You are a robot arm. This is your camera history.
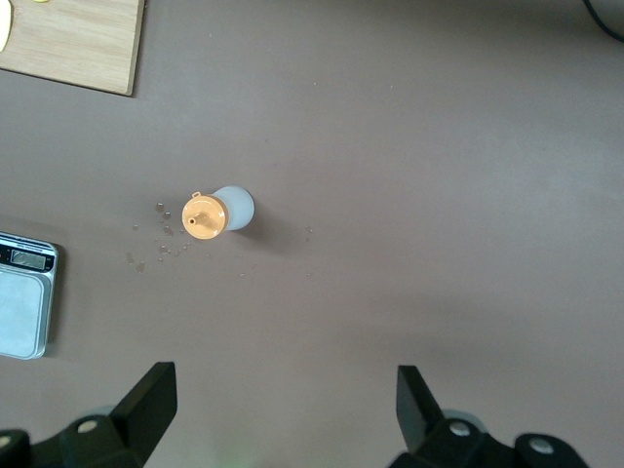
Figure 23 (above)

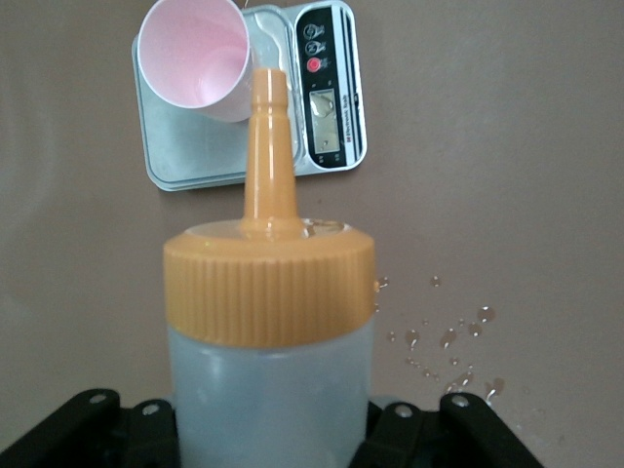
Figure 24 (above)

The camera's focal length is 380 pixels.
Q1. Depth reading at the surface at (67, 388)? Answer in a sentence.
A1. The camera depth at the surface at (67, 388) is 41 cm.

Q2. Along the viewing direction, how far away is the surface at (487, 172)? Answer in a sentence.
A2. The camera is separated from the surface at (487, 172) by 34 cm.

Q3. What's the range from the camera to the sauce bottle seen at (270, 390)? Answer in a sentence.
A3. The sauce bottle seen at (270, 390) sits 7 cm from the camera.

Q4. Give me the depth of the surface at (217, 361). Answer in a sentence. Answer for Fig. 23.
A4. Along the camera's viewing axis, the surface at (217, 361) is 66 cm out.

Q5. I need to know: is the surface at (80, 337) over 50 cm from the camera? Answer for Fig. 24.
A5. No.

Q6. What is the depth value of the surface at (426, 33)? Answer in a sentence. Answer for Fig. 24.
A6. The surface at (426, 33) lies at roughly 34 cm from the camera.

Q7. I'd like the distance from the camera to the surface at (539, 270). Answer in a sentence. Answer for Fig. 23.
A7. Seen from the camera, the surface at (539, 270) lies at a depth of 62 cm.

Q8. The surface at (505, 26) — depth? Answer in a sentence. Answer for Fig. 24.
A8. The photo places the surface at (505, 26) at a depth of 33 cm.

